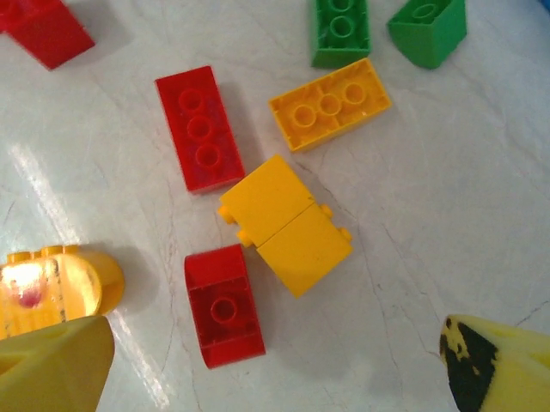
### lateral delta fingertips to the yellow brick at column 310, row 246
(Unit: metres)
0.018 metres to the right

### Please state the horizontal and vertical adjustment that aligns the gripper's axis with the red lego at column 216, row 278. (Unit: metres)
0.030 metres to the left, 0.037 metres down

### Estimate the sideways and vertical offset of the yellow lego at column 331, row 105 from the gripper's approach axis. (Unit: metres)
0.032 metres to the right, 0.040 metres up

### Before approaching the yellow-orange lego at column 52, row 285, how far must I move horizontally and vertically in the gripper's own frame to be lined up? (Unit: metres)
0.105 metres to the left, 0.030 metres down

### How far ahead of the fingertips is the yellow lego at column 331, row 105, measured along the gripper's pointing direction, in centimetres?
12.8 centimetres

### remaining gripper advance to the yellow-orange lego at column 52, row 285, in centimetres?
5.7 centimetres

